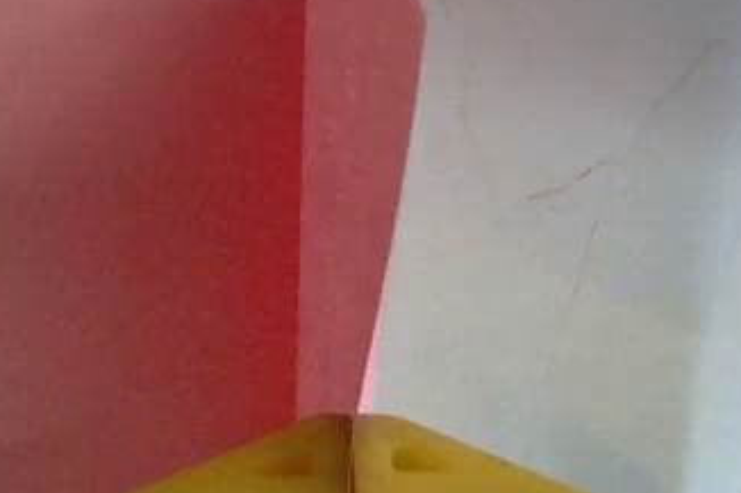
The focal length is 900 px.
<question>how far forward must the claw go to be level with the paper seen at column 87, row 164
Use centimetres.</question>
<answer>Approximately 3.3 cm.</answer>
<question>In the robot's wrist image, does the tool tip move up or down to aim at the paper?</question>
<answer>It has to go up to point at the paper.</answer>
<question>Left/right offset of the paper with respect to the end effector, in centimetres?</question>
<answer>I'd say 3.4 cm to the left.</answer>
